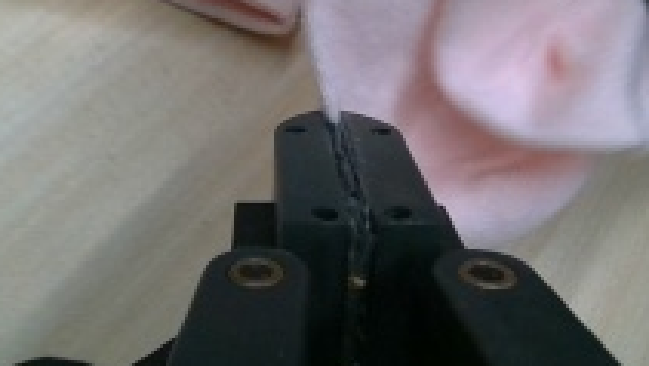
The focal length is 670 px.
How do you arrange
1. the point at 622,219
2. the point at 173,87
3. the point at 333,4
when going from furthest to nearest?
the point at 622,219 → the point at 173,87 → the point at 333,4

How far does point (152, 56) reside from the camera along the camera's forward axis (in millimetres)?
135

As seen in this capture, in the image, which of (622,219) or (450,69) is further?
(622,219)

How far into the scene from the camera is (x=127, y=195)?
123 millimetres

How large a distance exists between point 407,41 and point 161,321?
0.212ft

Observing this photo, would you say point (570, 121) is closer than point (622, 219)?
Yes

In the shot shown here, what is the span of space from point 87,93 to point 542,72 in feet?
0.282

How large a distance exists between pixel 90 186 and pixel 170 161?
0.016 metres

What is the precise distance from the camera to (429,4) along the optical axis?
11.6 centimetres

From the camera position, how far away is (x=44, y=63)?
127 mm

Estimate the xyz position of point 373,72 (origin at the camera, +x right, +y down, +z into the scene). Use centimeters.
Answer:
(0.8, -1.9, 11.4)

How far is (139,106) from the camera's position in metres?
0.130

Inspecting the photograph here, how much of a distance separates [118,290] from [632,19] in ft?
0.340

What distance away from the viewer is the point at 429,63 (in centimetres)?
11.4

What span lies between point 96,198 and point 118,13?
4.1 cm

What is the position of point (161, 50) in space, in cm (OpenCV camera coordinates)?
(-3.4, -2.8, 13.7)

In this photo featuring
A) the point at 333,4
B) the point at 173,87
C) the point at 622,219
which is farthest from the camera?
the point at 622,219

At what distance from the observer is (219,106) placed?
0.447ft

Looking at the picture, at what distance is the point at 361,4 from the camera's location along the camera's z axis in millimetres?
109

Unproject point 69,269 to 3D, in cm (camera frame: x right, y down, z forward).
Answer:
(-4.5, 1.5, 11.5)

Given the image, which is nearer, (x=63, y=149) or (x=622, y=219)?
(x=63, y=149)

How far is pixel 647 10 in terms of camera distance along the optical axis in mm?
127
